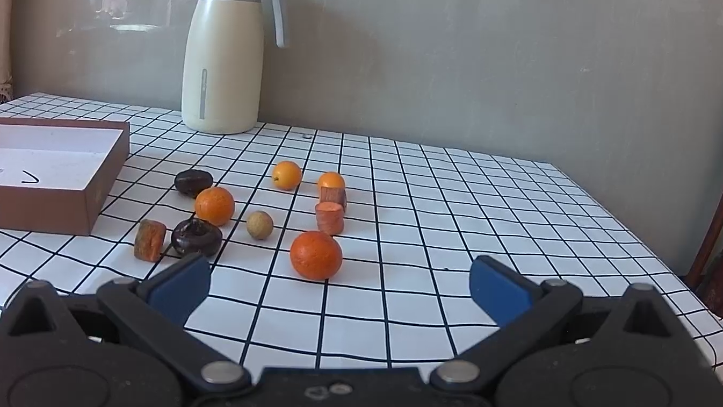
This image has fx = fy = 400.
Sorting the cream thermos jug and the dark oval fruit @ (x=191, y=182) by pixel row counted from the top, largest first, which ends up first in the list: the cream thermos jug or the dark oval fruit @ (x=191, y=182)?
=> the dark oval fruit
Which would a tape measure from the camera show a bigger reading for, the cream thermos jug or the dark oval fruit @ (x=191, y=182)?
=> the cream thermos jug
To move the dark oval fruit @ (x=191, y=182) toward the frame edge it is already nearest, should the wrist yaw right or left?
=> right
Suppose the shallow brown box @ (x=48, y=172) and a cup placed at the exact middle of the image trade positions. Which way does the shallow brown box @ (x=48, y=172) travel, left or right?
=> right
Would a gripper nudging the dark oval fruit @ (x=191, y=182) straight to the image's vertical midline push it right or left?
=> right
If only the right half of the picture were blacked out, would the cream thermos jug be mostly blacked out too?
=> no
